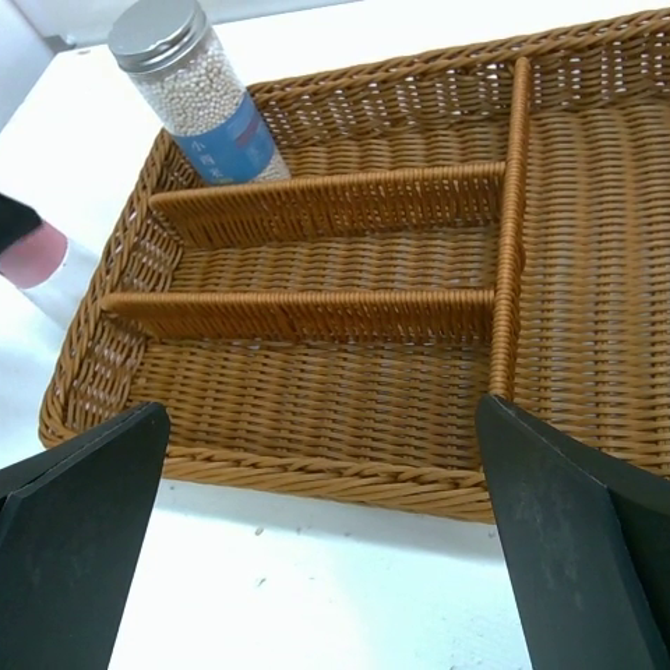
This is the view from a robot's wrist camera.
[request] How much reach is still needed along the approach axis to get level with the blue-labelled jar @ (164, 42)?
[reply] 23.7 centimeters.
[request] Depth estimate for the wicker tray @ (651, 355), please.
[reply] 27.8 centimeters.
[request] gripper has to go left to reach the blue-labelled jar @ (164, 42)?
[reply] Yes.
